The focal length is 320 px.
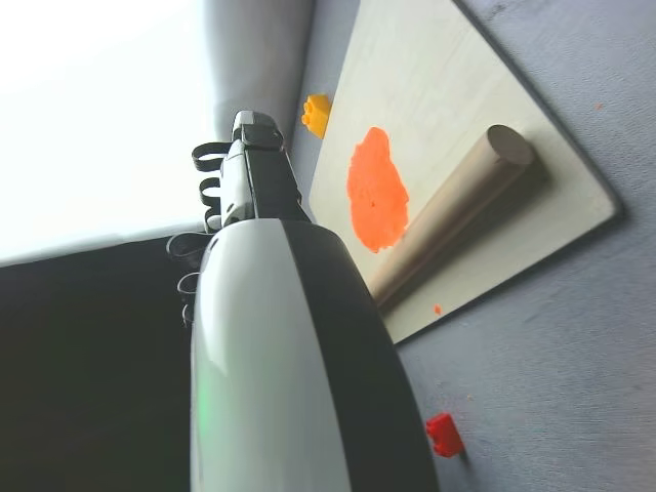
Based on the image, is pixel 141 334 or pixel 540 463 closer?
pixel 540 463

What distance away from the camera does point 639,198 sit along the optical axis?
0.128 metres

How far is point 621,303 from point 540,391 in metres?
0.078

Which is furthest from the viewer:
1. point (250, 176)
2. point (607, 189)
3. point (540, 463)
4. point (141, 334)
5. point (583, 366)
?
point (141, 334)

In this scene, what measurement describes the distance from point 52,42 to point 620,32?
0.430m

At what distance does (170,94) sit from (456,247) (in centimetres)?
35.5

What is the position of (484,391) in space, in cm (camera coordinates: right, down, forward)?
(10.8, 8.9, 24.0)

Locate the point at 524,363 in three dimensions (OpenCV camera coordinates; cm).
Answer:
(11.6, 5.7, 20.1)

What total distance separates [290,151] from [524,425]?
1.424ft

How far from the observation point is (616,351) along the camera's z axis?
150 mm

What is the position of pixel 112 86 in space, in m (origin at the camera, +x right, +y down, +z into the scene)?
(-0.242, -0.198, 0.330)

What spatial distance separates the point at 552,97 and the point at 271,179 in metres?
0.141

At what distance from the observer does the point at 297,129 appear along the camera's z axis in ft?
1.417

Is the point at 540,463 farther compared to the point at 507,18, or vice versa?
the point at 540,463

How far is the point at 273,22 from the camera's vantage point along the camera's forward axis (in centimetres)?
32.0

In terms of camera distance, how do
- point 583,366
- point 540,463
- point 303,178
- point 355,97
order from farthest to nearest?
point 303,178, point 355,97, point 540,463, point 583,366

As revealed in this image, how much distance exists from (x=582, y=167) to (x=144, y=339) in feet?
2.082

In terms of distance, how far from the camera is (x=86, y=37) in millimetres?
287

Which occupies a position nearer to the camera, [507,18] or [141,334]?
[507,18]

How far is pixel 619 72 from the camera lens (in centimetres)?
12.3

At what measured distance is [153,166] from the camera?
1.409ft

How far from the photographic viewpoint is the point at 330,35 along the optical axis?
30.1cm

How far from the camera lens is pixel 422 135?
22.3cm
